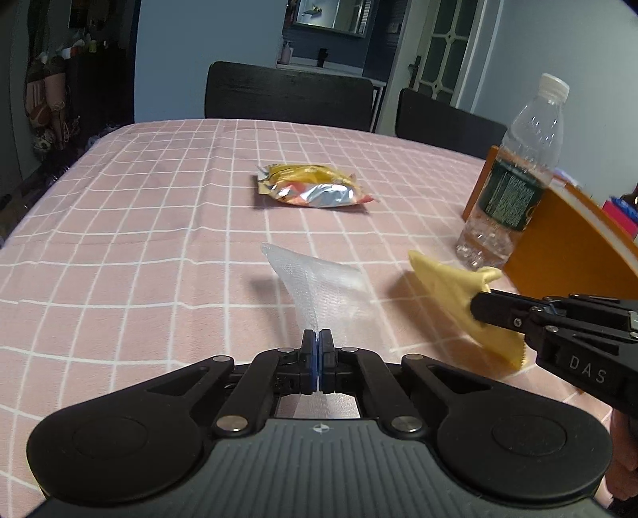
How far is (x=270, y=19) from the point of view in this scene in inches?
53.03

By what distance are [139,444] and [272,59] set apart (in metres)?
2.011

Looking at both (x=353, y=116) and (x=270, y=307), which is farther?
(x=353, y=116)

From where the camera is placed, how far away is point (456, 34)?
123.4cm

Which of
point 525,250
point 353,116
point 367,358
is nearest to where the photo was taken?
point 367,358

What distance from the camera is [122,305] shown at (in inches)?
7.31

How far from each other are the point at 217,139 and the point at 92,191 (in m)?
0.247

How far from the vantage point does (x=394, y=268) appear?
0.915ft

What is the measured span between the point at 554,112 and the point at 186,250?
14.48 inches

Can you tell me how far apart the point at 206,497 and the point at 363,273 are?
23.6 centimetres

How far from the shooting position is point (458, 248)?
0.320 m

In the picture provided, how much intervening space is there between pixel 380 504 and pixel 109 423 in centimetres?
6.0

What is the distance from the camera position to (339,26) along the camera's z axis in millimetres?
1907

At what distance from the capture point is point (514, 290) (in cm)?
29.2

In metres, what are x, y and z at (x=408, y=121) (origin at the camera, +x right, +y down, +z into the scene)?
(0.252, -0.417, 0.775)

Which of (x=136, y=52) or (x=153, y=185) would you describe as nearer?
(x=153, y=185)

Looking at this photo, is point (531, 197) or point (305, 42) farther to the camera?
point (305, 42)

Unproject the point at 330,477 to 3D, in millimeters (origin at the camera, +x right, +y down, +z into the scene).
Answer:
(2, 39, 45)

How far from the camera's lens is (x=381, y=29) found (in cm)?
181.4

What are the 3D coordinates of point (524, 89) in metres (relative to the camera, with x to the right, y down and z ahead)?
(0.816, -0.710, 0.838)

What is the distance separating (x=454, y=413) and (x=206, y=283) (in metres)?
0.202

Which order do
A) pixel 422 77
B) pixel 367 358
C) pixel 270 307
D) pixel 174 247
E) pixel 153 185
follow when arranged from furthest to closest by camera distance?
pixel 422 77 > pixel 153 185 > pixel 174 247 > pixel 270 307 > pixel 367 358

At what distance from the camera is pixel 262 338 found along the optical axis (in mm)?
194
